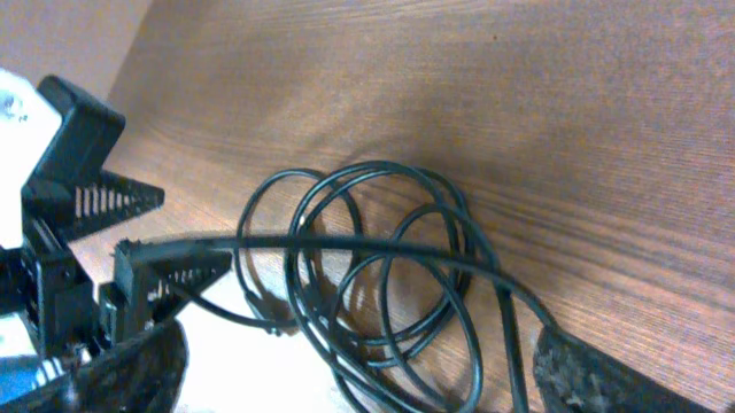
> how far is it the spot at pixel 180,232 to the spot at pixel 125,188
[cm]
About 17.8 cm, straight-line.
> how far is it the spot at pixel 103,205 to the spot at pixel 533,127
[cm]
About 29.6 cm, straight-line.
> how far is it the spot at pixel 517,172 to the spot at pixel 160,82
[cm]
About 63.0 cm, straight-line.
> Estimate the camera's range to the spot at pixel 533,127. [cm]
Estimated at 22.9 cm.
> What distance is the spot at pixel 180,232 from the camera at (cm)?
It's roughly 43.7 cm from the lens.
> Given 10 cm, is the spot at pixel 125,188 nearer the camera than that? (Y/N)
N
